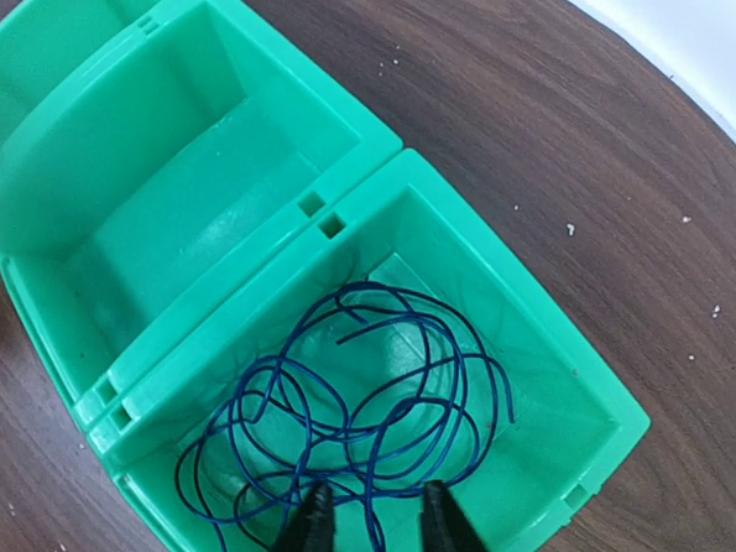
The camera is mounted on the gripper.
**Question:** From the camera's point of view, is the spot at pixel 144,500 more than 20 cm away?
1. No
2. Yes
**Answer:** 1. No

**Question:** From this vantage point, how far off is the spot at pixel 113,129?
1. 16 cm
2. 28 cm
3. 86 cm
4. 49 cm
**Answer:** 1. 16 cm

**Question:** The spot at pixel 183,181 vs the spot at pixel 521,485: how much deeper into the scene is the first?
1. 6 cm
2. 4 cm
3. 8 cm
4. 3 cm
**Answer:** 3. 8 cm

**Question:** Distance between the spot at pixel 154,396 and the spot at pixel 698,368 please
1. 7 cm
2. 27 cm
3. 14 cm
**Answer:** 2. 27 cm

**Question:** Estimate depth: the spot at pixel 405,369.
1. 19 cm
2. 31 cm
3. 52 cm
**Answer:** 1. 19 cm

**Question:** What's the 3D distance the spot at pixel 521,485 to the spot at pixel 183,181?
1. 34 cm
2. 21 cm
3. 56 cm
4. 13 cm
**Answer:** 2. 21 cm

**Question:** What's the distance from my viewpoint to the spot at pixel 154,396?
1. 4 cm
2. 11 cm
3. 7 cm
4. 3 cm
**Answer:** 2. 11 cm

**Question:** Give me the range from the camera to the spot at pixel 698,368.
1. 19 cm
2. 9 cm
3. 2 cm
4. 4 cm
**Answer:** 1. 19 cm

